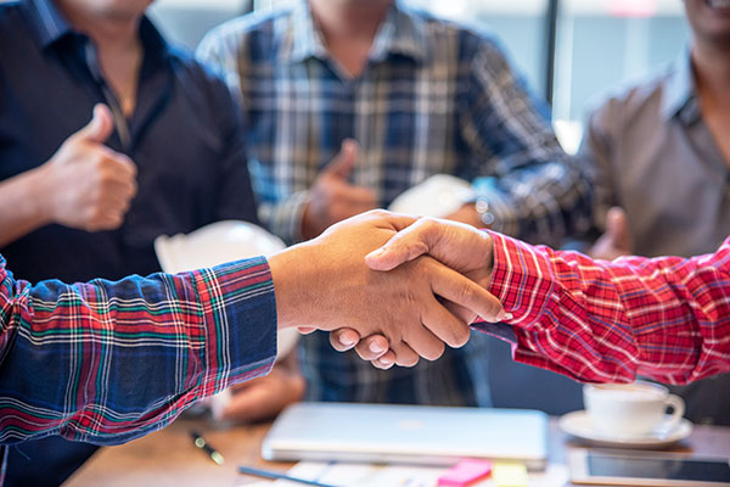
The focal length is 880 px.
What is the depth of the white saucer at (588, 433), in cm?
137.6
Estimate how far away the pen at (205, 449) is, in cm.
133.9
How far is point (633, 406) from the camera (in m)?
1.39
